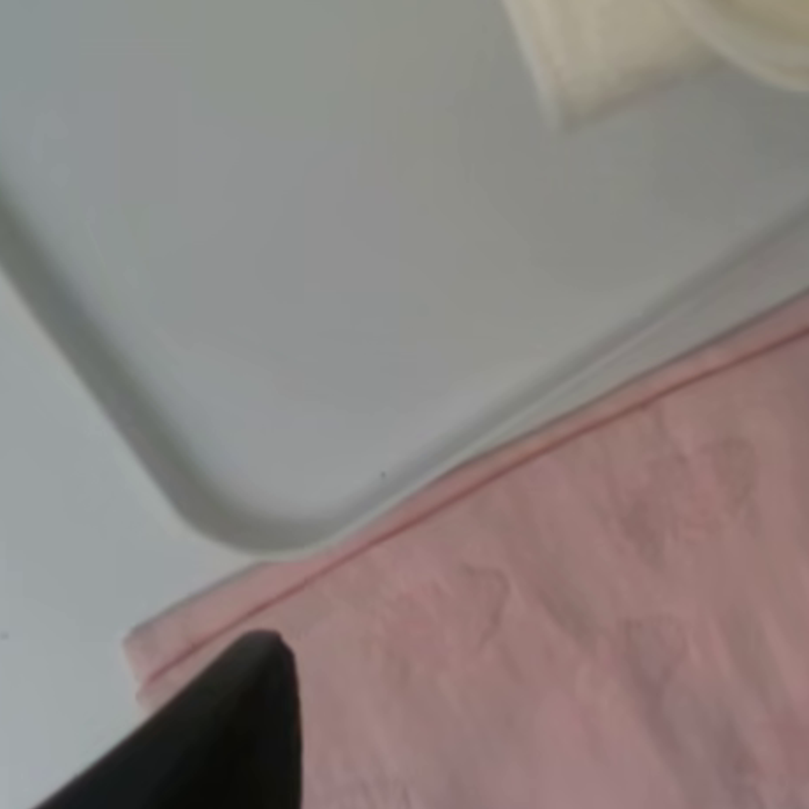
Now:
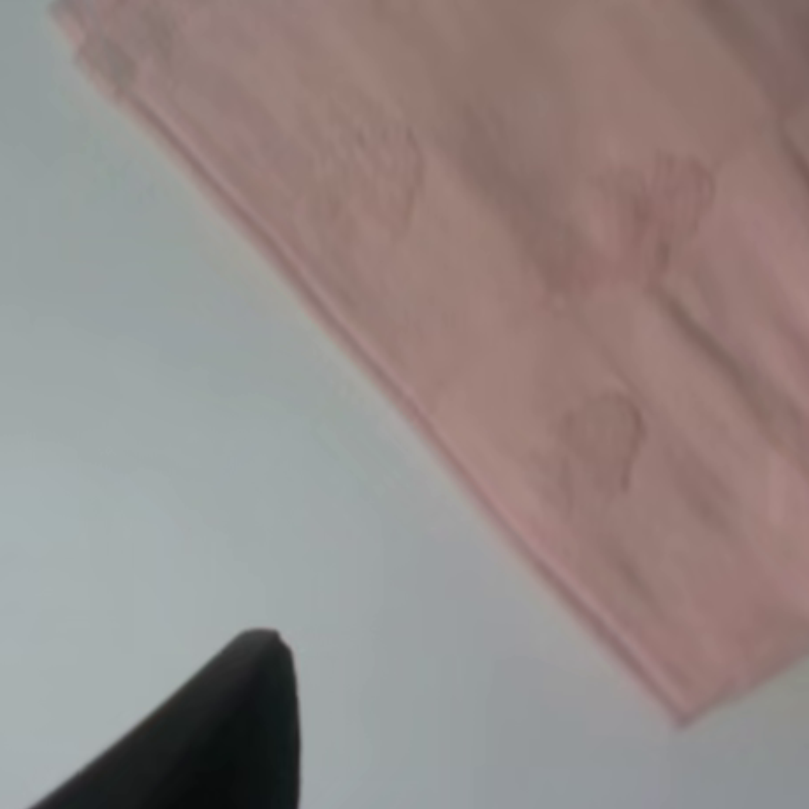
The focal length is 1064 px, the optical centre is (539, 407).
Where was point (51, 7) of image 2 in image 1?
[126, 640]
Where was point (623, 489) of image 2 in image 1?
out of view
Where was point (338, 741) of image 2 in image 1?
out of view
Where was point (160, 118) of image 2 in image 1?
hidden
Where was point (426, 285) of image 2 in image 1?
out of view
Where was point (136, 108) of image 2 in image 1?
hidden
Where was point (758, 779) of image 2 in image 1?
out of view
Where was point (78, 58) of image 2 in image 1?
[139, 688]
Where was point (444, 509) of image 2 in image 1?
out of view
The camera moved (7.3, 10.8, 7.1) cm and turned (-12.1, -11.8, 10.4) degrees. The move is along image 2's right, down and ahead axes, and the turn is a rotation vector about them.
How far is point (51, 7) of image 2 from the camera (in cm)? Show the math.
In image 1: (126, 640)
Lens distortion: small
With the camera's turn undone = (126, 640) rotated by (12.1, 11.8, -10.4) degrees = (395, 452)
Shift in y = 452 - 7 = 445 px
Pixels from centre = 452 - 407 = 45 px
Depth = (focal length * move down - pixels from centre * move ahead) / shift = (1064 * 10.8 - 45 * 7.1) / 445 = (11491.2 - 319.5) / 445 = 11171.7 / 445 = 25.1 cm
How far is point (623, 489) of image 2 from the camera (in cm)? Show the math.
In image 1: out of view, so can't triangulate
Depth by eye ~ 27.5 cm
